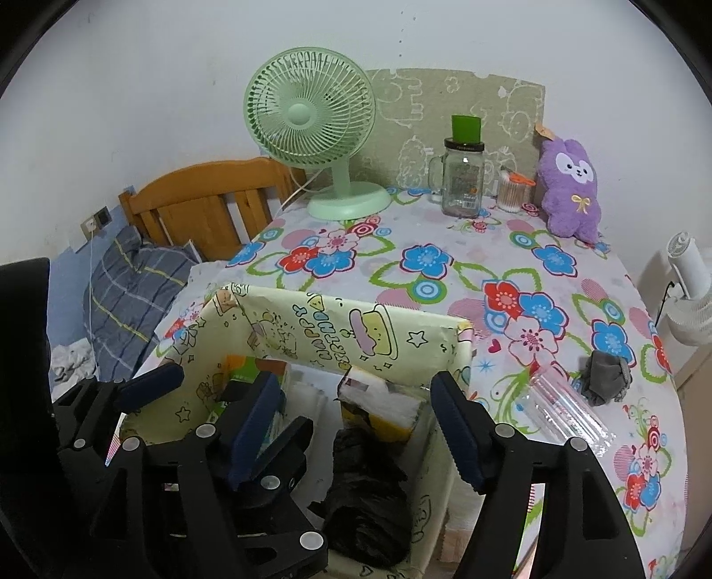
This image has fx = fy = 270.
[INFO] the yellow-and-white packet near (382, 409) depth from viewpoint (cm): 14.3
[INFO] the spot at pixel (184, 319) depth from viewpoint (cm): 34.6
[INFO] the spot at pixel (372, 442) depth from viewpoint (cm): 15.3
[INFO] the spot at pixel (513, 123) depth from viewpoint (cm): 40.4
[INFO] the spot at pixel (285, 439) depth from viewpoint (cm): 10.2
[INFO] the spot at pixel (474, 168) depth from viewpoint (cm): 39.3
